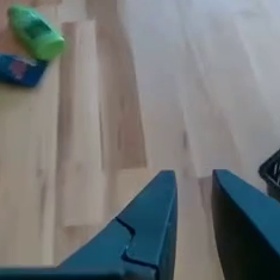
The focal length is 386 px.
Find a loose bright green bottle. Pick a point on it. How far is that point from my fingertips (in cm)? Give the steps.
Where the fingertips would meet: pixel (200, 181), depth ≈ 10.9 cm
Loose bright green bottle: pixel (37, 30), depth ≈ 45.5 cm
Ahead = object depth − fingertip depth = 45.5 − 10.9 = 34.6 cm
Right of the fingertips ≈ -15.9 cm
Down from the fingertips ≈ -12.0 cm
Distance = √(ahead² + right² + down²) = √(34.6² + (-15.9)² + (-12.0)²) = 39.9 cm
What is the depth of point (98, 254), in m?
0.06
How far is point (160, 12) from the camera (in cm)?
51.1
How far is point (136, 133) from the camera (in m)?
0.39
